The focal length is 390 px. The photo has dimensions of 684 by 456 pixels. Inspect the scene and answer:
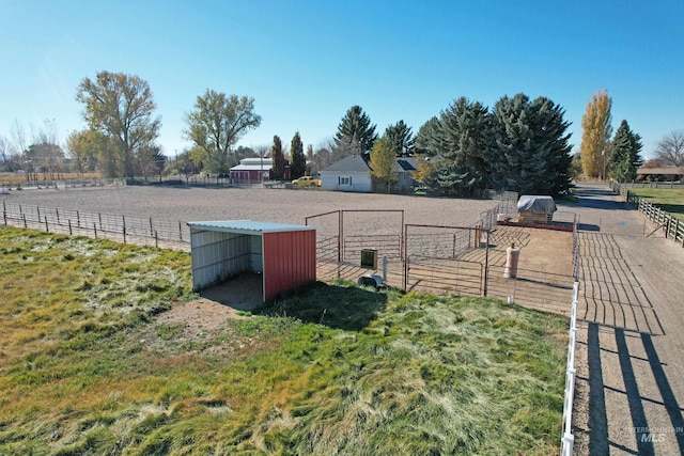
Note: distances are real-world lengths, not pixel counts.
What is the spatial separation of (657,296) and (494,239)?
376 inches

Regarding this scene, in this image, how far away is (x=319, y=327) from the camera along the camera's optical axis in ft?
29.0

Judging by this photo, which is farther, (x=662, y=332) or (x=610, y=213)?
(x=610, y=213)

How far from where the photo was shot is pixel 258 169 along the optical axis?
72.7 m

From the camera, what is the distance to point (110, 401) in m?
6.01

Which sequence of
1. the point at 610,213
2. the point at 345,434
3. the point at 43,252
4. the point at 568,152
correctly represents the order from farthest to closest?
the point at 568,152 → the point at 610,213 → the point at 43,252 → the point at 345,434

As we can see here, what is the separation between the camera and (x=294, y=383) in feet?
21.1

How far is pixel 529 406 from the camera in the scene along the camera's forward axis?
5684 mm

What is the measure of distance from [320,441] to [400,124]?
78881 millimetres

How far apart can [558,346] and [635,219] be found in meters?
26.4

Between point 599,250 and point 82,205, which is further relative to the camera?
point 82,205

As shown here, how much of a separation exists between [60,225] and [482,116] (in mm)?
42171

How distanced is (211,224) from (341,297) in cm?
450

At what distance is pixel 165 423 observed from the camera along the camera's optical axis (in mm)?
5500

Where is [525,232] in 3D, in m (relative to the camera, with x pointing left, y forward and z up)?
(-10.72, 23.03, -0.25)

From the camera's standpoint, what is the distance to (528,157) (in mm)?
42500

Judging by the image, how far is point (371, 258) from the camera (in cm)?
1265

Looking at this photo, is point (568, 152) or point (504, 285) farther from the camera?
point (568, 152)

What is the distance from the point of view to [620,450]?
16.4ft

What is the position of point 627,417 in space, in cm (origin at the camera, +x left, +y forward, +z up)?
(-408, 562, -270)

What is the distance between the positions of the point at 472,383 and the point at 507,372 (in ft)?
2.49

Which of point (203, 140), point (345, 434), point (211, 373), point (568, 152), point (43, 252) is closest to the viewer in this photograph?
point (345, 434)

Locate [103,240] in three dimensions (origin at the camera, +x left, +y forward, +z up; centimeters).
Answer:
(1113, 1836, -60)
